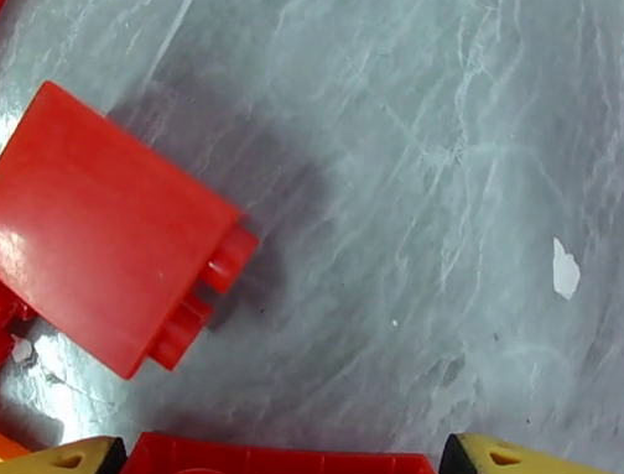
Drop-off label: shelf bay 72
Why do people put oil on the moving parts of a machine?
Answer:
Oil reduces friction, so the parts move smoothly and wear out more slowly.
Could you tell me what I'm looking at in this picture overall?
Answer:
This is a close-up view of a grey, marble-patterned surface with a glossy red toy brick lying on its side at the left. Along the bottom edge, yellow and black gripper fingers sit on either side of another red object. A small white mark stands out on the right side of the surface.
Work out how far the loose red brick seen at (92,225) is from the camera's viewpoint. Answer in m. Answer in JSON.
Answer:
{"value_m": 0.073}
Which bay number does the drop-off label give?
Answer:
Bay 72.
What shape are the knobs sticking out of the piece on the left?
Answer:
They are short, round cylinders.
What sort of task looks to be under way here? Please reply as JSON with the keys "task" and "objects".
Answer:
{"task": "handling toy building bricks with a gripper", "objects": ["red toy brick", "red object at the gripper"]}
